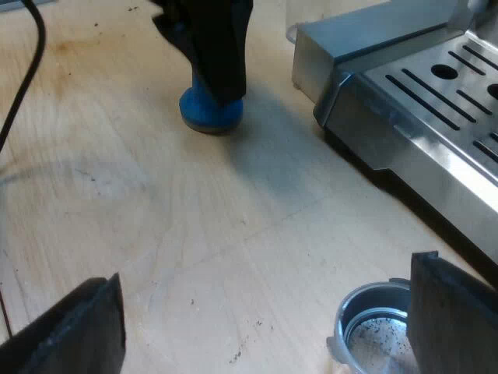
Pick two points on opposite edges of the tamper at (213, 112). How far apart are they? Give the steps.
Actual span ≈ 4.9 cm
Endpoints: (182, 95), (237, 125)
Span in the image = √((237 − 182)² + (125 − 95)²) = 63 px
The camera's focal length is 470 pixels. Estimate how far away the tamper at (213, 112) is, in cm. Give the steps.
Depth = focal length × actual span ÷ span in the image = 470 × 4.9 ÷ 63 = 36.6 cm
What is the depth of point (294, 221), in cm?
31.8
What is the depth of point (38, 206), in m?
0.32
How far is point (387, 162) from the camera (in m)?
0.32
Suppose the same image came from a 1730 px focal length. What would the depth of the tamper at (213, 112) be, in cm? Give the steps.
Depth = focal length × actual span ÷ span in the image = 1730 × 4.9 ÷ 63 = 134.6 cm
